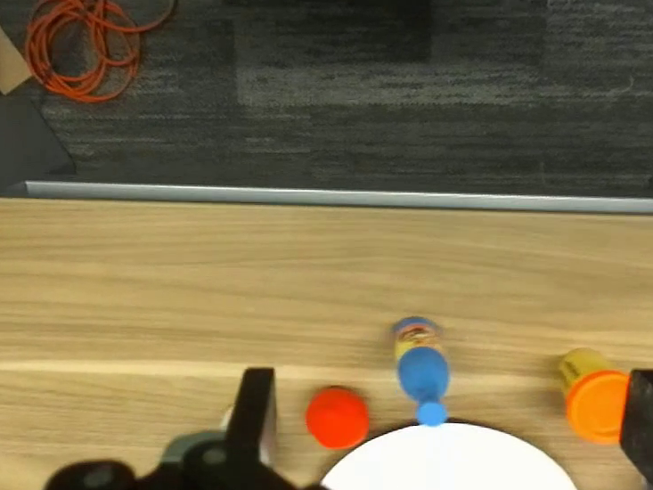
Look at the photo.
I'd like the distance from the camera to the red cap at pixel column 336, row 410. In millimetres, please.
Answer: about 449 millimetres
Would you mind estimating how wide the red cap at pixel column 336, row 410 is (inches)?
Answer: about 1.7 inches
